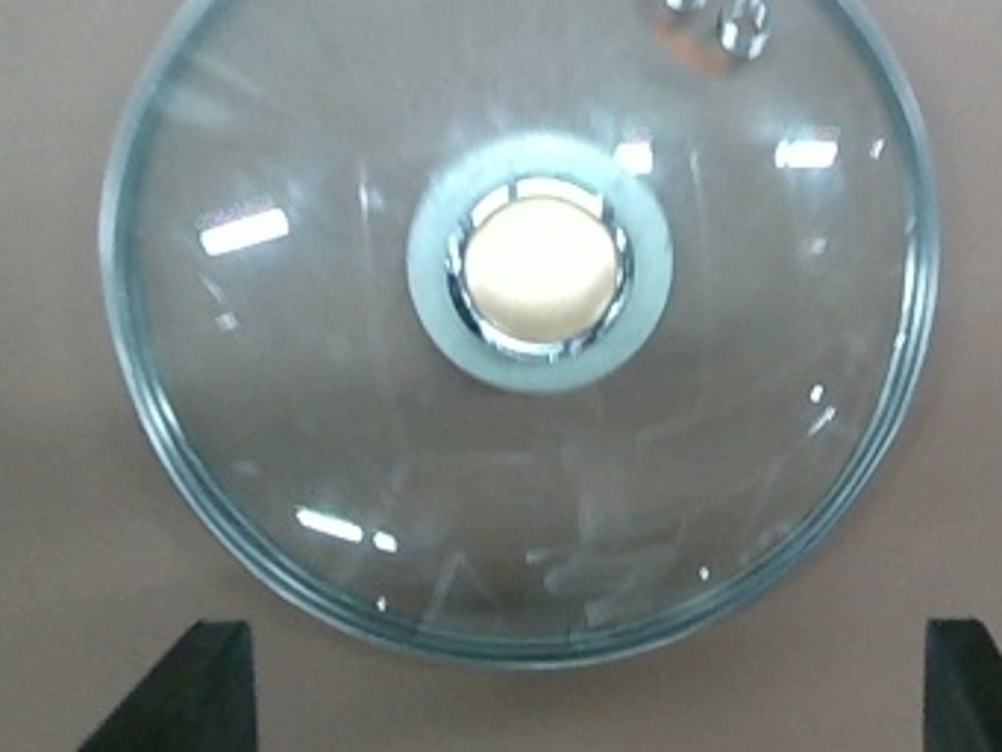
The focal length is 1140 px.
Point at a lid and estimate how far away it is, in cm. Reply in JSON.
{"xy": [307, 383], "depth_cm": 32.6}
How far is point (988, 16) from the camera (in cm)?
34.9
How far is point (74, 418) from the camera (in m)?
0.32
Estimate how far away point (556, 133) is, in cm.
33.2
